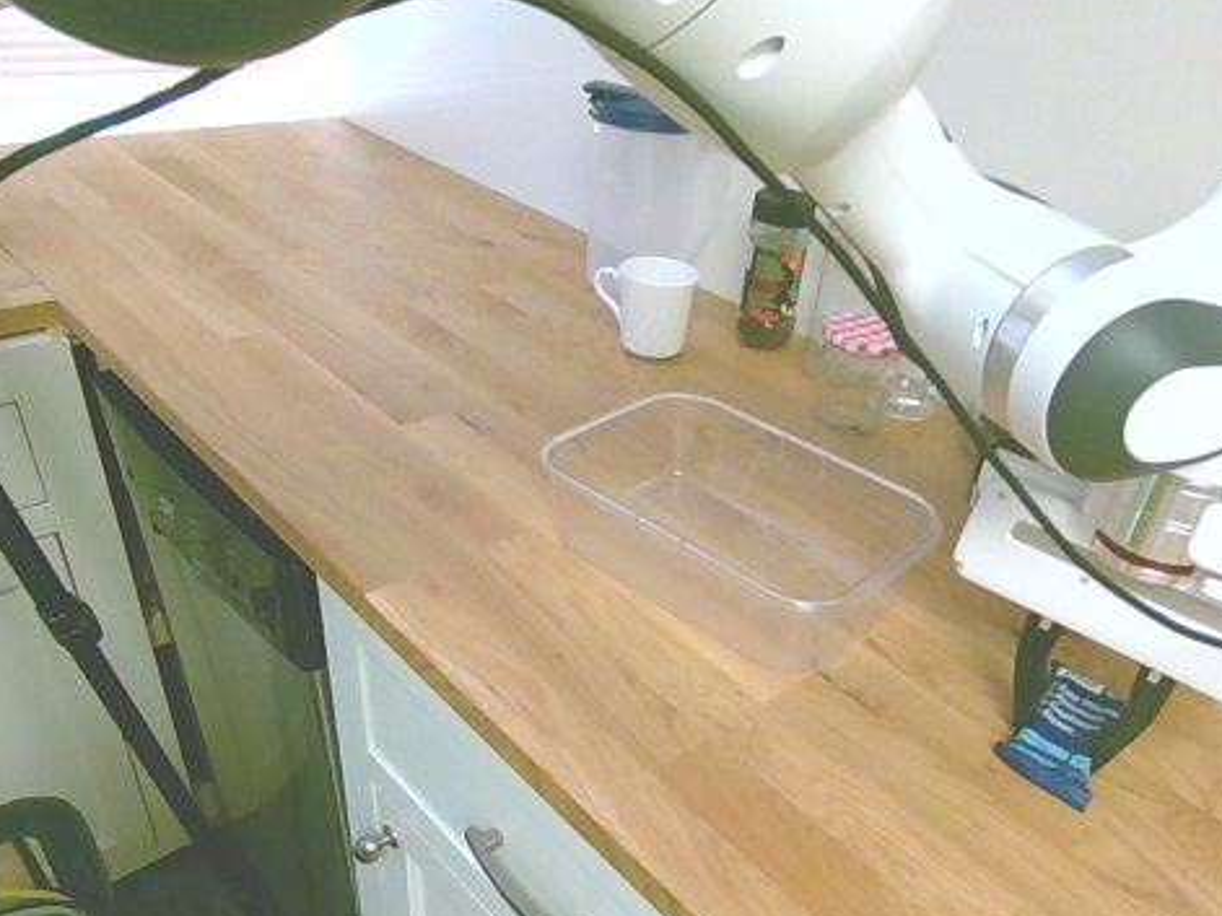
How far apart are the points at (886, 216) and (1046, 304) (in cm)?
8.3
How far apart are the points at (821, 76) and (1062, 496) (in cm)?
33.9
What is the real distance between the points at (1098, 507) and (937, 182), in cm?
18.7
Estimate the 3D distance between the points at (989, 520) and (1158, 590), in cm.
9.8
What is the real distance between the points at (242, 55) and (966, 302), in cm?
34.6
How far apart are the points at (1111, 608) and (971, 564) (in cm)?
8.3
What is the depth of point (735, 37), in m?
0.275
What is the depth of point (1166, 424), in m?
0.418
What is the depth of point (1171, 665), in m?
0.554
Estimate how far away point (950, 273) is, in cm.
47.5
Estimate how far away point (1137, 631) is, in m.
0.559
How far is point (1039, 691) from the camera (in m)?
0.626
